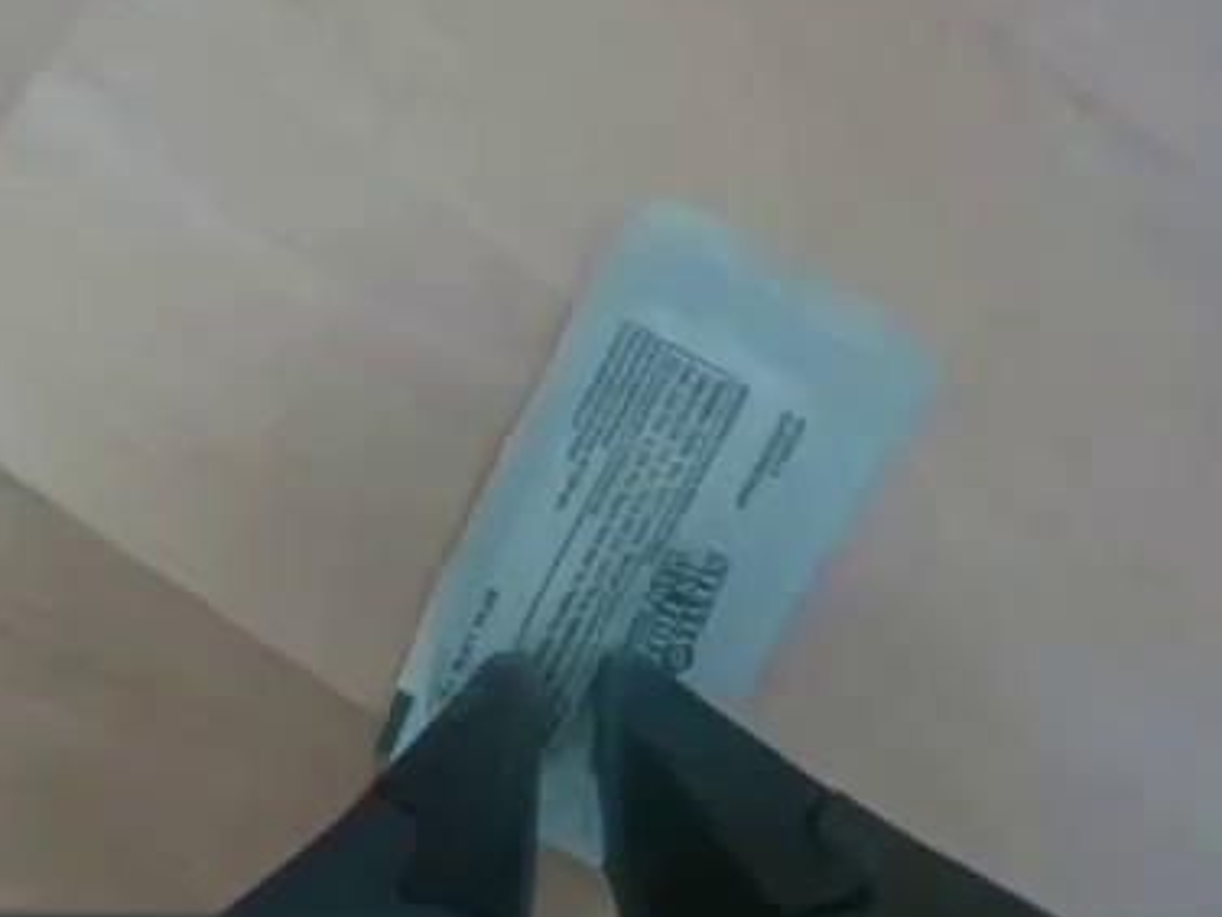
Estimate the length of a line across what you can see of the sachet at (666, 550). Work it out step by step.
Real size ≈ 3.2 cm
Endpoints: (494, 462), (792, 614)
Apparent size = √((792 − 494)² + (614 − 462)²) = 335 px
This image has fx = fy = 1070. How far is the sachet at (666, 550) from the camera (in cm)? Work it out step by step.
Distance = focal length × real size / apparent size = 1070 × 3.2 / 335 = 10.2 cm
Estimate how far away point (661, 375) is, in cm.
10.0
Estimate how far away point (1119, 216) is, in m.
0.10
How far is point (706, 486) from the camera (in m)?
0.10
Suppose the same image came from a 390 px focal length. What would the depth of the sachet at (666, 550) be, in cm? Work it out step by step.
Distance = focal length × real size / apparent size = 390 × 3.2 / 335 = 3.7 cm
